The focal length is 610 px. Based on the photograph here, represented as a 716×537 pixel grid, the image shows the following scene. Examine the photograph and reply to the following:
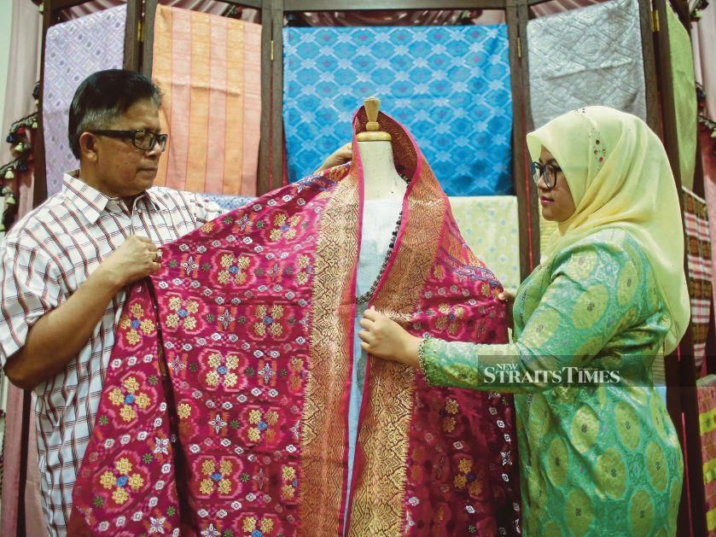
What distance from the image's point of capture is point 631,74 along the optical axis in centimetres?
260

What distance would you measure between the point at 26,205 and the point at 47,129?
1.85 feet

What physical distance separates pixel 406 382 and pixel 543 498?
376 millimetres

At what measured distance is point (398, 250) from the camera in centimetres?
138

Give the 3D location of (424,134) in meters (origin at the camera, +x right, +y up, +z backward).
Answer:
(0.30, 0.61, -2.79)

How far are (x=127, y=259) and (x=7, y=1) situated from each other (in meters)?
2.71

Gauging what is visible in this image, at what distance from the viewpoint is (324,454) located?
1334mm

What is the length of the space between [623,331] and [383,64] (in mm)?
1941

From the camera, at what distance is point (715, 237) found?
10.1ft

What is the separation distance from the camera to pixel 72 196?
1514 mm

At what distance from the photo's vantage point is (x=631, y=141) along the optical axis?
54.2 inches

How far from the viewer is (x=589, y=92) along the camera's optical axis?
2.69m

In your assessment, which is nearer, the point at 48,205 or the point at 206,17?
the point at 48,205

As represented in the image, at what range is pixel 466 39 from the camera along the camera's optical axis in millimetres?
2835

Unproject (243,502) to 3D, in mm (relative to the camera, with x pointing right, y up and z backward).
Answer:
(-253, -518, -1344)

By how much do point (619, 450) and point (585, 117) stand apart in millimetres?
731

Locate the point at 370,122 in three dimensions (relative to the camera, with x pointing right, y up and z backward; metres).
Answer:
(0.03, 0.36, -1.52)

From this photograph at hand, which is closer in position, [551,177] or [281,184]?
[551,177]

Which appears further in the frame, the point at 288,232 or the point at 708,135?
the point at 708,135

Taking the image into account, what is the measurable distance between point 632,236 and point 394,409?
63 centimetres

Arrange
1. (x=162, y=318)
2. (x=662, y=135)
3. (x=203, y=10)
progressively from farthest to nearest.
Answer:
(x=203, y=10), (x=662, y=135), (x=162, y=318)

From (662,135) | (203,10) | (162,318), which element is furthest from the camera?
(203,10)

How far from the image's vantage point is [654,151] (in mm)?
1403
